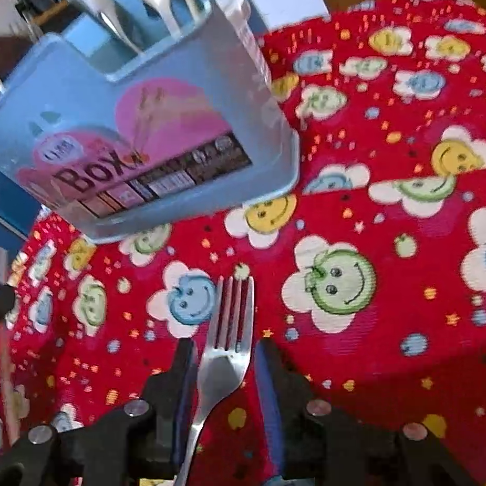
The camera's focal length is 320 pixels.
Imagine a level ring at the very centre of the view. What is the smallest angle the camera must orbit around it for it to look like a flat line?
Roughly 46°
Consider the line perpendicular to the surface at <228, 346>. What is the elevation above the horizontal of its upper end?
Roughly 84°
